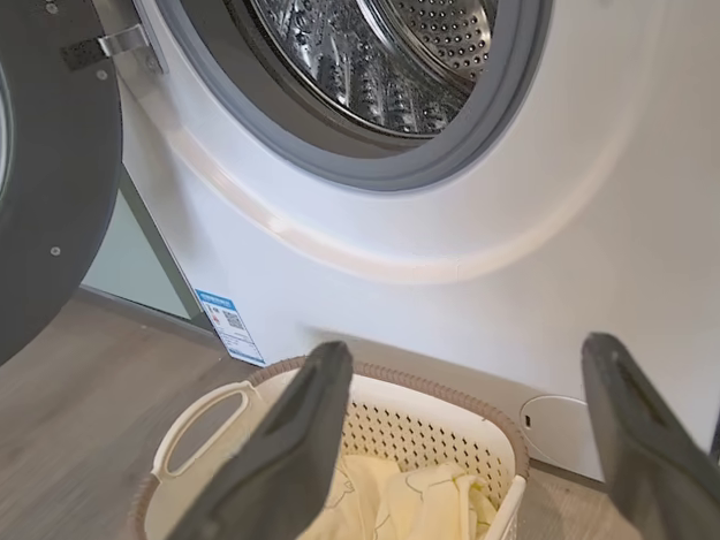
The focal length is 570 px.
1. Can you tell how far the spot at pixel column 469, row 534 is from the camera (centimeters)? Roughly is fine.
Maybe 42 cm.
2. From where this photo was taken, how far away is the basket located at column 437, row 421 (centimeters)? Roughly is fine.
Around 50 cm.
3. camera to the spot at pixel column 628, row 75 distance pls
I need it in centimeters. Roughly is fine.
29 cm or so.
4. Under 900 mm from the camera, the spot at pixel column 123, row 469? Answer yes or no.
Yes.
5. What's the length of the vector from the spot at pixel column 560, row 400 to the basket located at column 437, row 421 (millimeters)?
My estimate is 112 mm.
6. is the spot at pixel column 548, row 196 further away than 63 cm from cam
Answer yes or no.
No.
